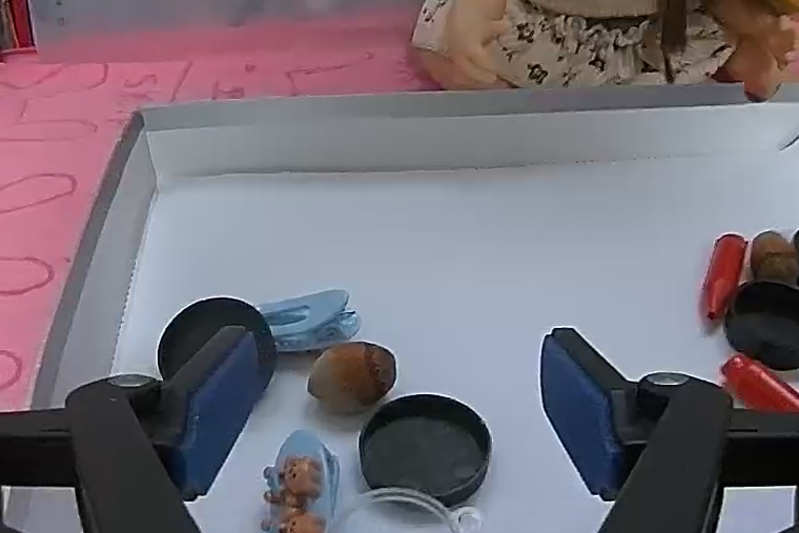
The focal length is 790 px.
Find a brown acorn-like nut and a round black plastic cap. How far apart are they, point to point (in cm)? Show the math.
Brown acorn-like nut: at (353, 375), depth ≈ 20.3 cm
Round black plastic cap: at (425, 446), depth ≈ 19.6 cm
Gap in the image plane ≈ 2.6 cm
Depth gap = 20.3 − 19.6 = 0.7 cm
Distance = √(gap in the image plane² + depth gap²) = √(2.6² + 0.7²) = 2.7 cm
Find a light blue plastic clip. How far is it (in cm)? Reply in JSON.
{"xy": [311, 318], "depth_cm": 22.2}
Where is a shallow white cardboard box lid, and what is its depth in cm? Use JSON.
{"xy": [451, 139], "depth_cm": 31.0}
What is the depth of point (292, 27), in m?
0.432
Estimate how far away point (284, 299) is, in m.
0.231
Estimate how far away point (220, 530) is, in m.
0.173
